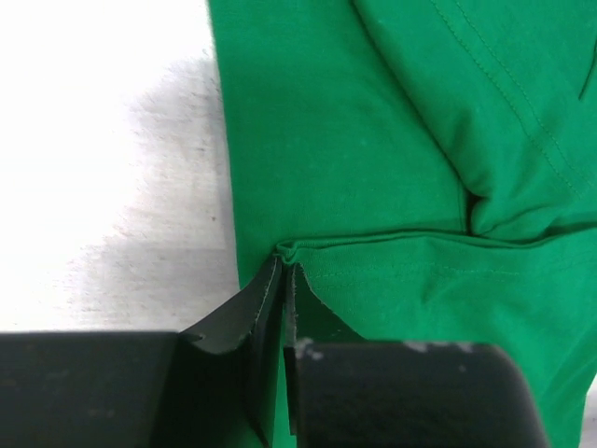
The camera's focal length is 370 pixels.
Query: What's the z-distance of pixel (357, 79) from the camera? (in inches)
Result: 5.6 inches
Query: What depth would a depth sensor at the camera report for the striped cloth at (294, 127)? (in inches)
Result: not found
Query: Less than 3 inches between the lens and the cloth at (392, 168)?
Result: no
